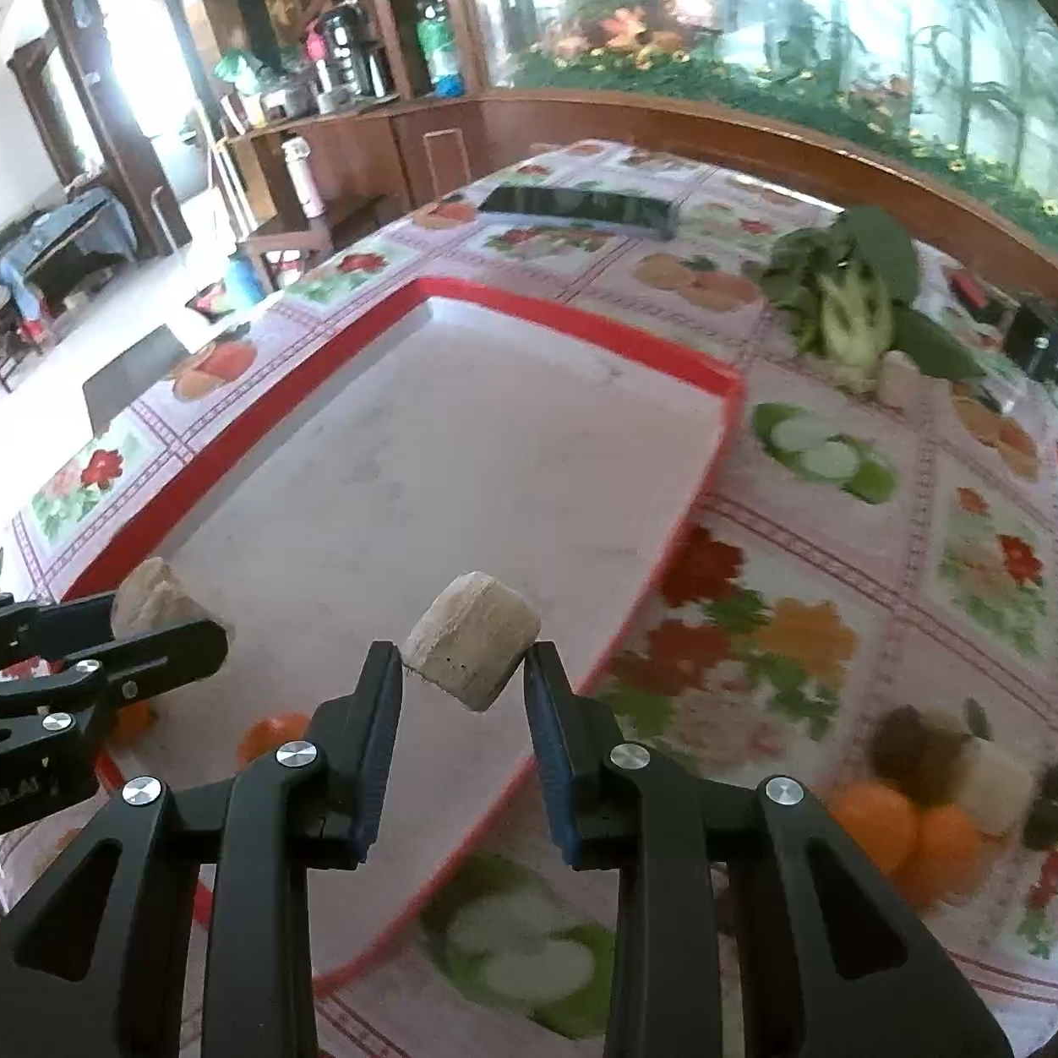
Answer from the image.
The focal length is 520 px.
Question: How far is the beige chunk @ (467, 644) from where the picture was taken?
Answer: 11.3 cm

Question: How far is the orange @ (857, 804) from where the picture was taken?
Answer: 10.4 cm

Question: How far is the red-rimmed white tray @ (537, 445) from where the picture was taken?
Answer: 23.3 cm

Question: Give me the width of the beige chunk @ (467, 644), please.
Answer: 2.4 cm

